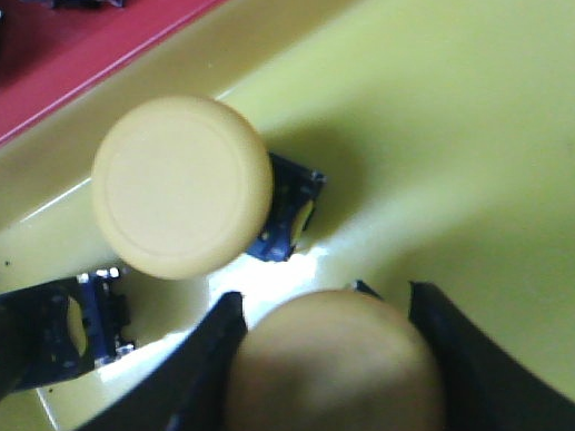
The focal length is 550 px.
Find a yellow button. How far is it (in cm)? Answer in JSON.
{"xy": [182, 172], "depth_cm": 11.1}
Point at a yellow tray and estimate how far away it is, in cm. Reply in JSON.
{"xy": [478, 81], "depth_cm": 17.9}
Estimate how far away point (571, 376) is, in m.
0.169
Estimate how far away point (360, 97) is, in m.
0.185
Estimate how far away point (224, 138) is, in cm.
11.1
